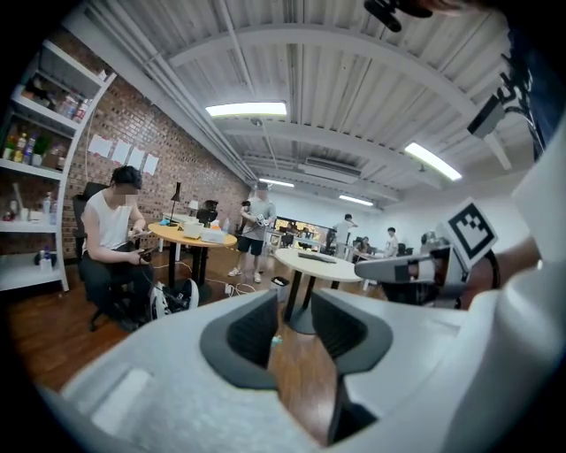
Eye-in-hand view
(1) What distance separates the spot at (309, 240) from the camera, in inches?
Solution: Estimated at 141.8 in.
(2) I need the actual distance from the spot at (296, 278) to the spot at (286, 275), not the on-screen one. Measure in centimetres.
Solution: I get 144.1 cm.
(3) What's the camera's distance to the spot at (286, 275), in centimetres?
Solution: Roughly 259.0 cm.
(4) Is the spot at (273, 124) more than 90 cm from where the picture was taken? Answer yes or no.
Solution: yes
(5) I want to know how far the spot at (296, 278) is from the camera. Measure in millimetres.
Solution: About 1250 mm.
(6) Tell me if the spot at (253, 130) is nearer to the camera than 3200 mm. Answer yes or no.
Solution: yes
